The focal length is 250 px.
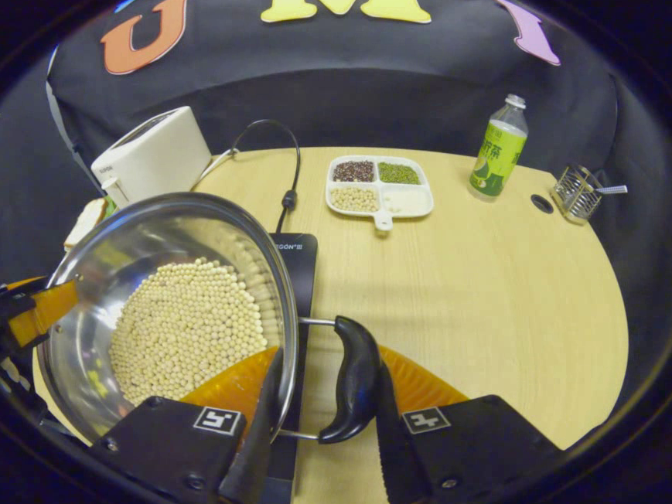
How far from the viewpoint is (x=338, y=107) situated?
1.532 feet

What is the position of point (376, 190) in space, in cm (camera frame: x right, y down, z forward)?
(6.3, -10.5, 36.1)

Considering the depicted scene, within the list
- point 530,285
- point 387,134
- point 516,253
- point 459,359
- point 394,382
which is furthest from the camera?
point 387,134

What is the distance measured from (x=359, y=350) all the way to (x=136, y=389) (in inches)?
8.27

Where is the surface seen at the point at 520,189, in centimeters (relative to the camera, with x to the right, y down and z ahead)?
(38.7, -14.9, 39.7)

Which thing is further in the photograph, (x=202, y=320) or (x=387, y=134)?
(x=387, y=134)

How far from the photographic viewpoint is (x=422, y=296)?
10.64 inches

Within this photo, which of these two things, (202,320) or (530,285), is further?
(530,285)

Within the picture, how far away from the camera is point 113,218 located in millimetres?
173

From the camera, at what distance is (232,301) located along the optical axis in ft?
0.65

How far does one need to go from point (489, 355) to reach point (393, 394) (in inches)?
8.11

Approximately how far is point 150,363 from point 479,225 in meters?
0.46

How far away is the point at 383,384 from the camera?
0.319 feet

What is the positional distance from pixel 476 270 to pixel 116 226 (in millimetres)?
425

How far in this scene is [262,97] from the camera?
1.419ft

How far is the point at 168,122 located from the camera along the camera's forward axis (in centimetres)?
29.2

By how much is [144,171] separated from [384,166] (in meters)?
0.39

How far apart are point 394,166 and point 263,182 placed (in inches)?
9.20

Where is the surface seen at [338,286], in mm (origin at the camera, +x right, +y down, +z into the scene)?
(3, 45, 284)

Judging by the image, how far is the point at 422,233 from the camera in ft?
1.08

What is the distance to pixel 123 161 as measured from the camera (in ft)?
0.76

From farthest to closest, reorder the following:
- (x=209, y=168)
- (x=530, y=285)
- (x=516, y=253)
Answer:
(x=209, y=168), (x=516, y=253), (x=530, y=285)

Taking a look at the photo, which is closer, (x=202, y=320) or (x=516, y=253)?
(x=202, y=320)
